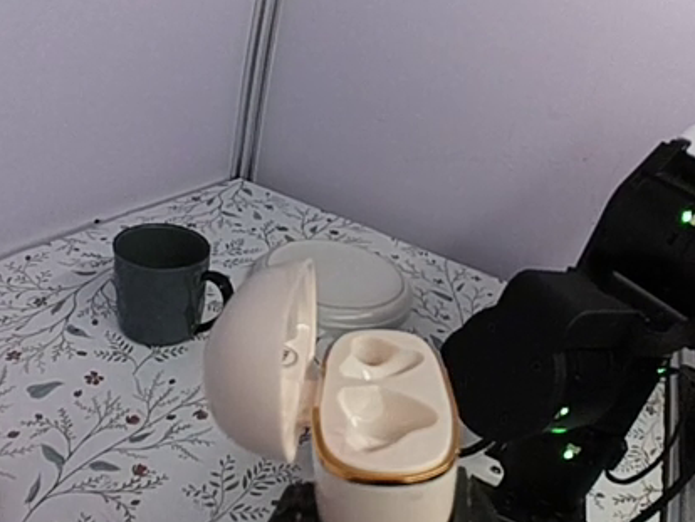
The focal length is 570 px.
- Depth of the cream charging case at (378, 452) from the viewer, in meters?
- 0.076 m
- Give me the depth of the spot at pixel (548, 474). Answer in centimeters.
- 27.5 cm
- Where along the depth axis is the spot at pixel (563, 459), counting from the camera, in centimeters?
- 26.8 cm
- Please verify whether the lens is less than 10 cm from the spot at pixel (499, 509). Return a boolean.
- false
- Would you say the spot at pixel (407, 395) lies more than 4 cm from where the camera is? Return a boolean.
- true
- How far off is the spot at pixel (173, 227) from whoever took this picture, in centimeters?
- 53.9 cm
